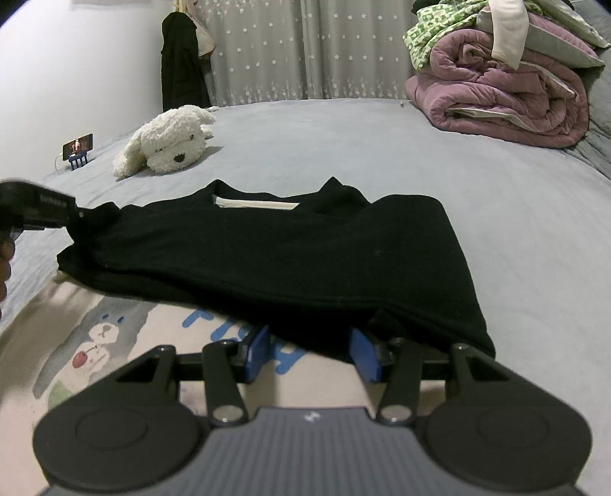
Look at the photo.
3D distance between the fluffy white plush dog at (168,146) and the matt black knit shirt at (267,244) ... 0.40 m
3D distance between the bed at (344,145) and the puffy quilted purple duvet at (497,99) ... 0.47 m
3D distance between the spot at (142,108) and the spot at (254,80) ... 0.98 m
